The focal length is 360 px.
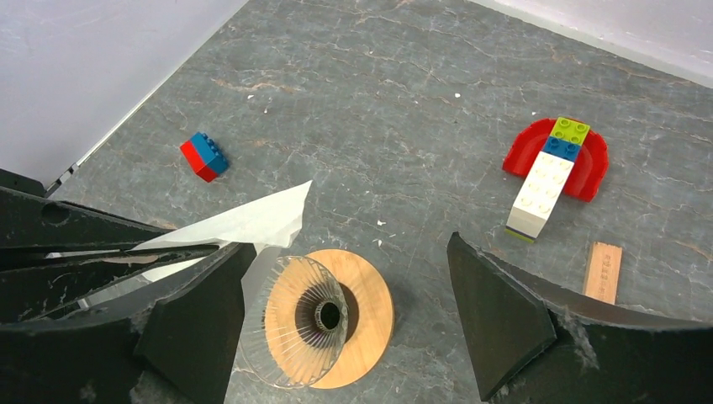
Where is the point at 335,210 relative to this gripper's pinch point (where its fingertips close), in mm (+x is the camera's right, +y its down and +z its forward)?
(-23, -7, 320)

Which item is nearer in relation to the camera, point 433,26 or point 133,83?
point 433,26

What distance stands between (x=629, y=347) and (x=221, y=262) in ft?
0.336

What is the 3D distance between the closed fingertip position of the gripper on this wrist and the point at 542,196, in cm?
25.3

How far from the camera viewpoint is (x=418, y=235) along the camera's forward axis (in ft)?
1.405

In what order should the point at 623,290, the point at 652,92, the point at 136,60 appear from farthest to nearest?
the point at 136,60
the point at 652,92
the point at 623,290

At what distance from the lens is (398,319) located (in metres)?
0.398

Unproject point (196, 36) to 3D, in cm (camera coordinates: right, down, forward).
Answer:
(-30.5, -32.1, 69.5)

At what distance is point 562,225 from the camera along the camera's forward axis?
39.0cm

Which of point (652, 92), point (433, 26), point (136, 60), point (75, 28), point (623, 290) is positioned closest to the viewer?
point (623, 290)

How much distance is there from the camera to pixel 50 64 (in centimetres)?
59.3

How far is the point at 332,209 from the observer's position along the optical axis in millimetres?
471

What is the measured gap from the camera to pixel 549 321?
7.4 cm

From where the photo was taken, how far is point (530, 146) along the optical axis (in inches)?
16.04

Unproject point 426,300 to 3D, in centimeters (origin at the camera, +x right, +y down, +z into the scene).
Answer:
(7.9, 10.6, 39.8)

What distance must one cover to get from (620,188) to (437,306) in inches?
9.25

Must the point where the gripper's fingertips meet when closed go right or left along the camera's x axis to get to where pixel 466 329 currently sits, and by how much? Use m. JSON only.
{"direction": "right", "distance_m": 0.042}

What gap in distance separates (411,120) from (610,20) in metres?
0.273

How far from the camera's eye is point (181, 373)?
0.088 meters

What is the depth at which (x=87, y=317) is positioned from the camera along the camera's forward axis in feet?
0.230

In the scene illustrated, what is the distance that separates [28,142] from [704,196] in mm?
974

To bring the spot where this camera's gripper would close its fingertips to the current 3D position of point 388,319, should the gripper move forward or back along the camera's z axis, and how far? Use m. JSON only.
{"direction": "forward", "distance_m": 0.159}

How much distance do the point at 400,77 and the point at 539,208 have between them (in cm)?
28.8

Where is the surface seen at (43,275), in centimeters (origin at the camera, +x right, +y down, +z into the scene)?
(-10.6, 2.5, 12.2)

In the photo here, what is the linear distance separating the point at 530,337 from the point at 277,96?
55.3 centimetres

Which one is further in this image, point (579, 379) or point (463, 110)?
point (463, 110)

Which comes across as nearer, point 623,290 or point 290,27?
point 623,290
